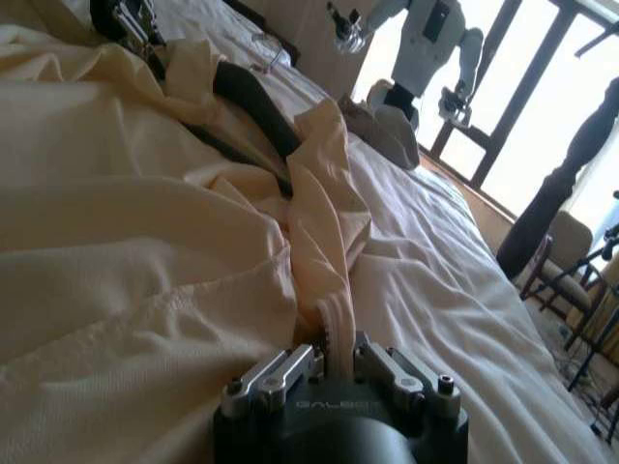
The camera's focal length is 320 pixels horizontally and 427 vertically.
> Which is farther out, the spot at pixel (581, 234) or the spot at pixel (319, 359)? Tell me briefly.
Probably the spot at pixel (581, 234).
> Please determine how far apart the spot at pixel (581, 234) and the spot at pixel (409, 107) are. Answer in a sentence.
That's roughly 115.5 in.
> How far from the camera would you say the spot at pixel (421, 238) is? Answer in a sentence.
The spot at pixel (421, 238) sits about 20.6 in away.
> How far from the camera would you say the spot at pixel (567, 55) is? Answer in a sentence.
The camera is 144.0 in from the spot at pixel (567, 55).
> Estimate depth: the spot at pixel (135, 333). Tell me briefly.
Around 5.7 in.
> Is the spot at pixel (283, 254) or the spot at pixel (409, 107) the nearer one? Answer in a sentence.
The spot at pixel (283, 254) is in front.
